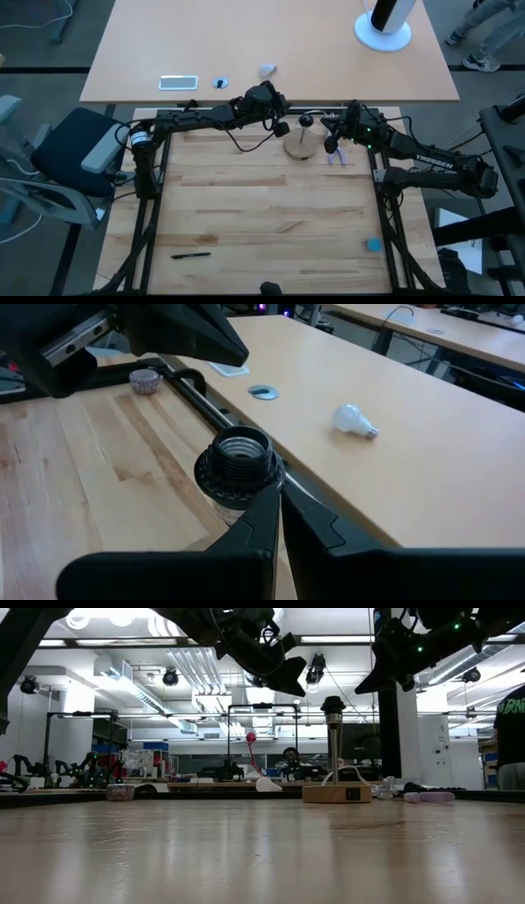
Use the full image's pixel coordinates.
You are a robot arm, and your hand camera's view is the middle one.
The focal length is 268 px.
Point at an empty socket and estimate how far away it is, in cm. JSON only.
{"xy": [238, 462], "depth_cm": 14.3}
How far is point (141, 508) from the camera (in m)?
0.366
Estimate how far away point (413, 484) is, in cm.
46.2
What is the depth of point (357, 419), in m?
0.547
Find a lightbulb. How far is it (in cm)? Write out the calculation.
Pixel: (353, 421)
Edge pixels: (334, 415), (371, 424)
Span in the image = √((371 − 334)² + (424 − 415)²) = 38 px
Physical span ≈ 7.8 cm
Distance = focal length × physical span / span in the image = 268 × 7.8 / 38 = 55.0 cm
